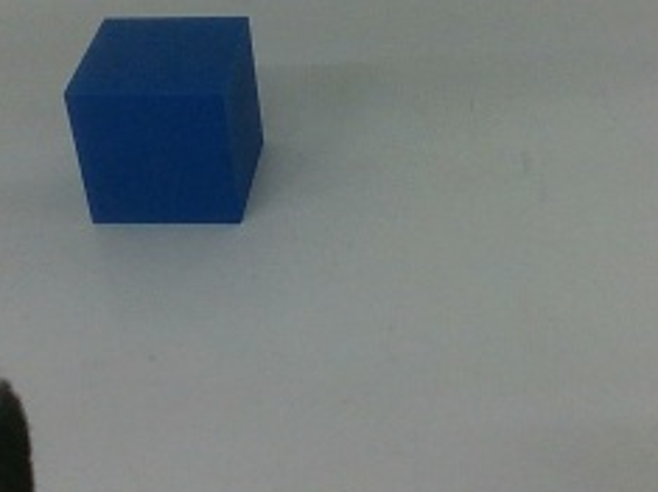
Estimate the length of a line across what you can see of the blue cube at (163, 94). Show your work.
Physical size ~ 6.8 cm
Edges: (163, 18), (163, 222)
Size in the image = 222 - 18 = 204 px
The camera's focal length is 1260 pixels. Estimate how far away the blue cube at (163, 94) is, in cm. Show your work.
Depth = focal length * physical size / size in the image = 1260 * 6.8 / 204 = 42.0 cm
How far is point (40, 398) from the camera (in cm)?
35.0
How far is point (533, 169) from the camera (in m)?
0.428
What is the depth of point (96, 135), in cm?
39.4
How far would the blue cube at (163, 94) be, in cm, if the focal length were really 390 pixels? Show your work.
Depth = focal length * physical size / size in the image = 390 * 6.8 / 204 = 13.0 cm
